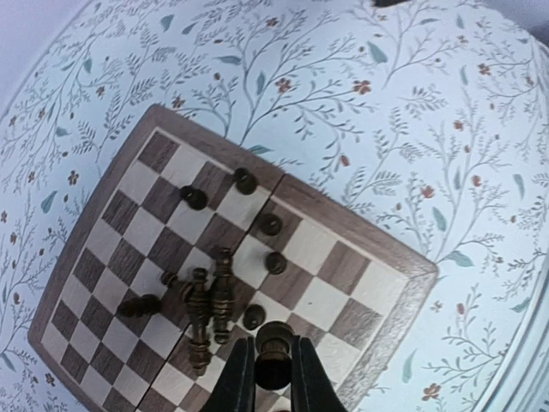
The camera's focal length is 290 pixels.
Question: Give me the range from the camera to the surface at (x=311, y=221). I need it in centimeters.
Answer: Roughly 21.0 centimeters from the viewpoint.

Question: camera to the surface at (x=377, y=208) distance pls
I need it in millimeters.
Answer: The camera is 233 millimeters from the surface at (x=377, y=208).

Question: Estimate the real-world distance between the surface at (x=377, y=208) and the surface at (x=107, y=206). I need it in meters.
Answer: Around 0.232 meters, point to point.

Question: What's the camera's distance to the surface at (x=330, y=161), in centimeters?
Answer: I'd say 24.5 centimeters.

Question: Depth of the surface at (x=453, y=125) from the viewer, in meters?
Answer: 0.242 meters from the camera.

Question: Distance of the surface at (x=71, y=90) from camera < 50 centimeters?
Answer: yes

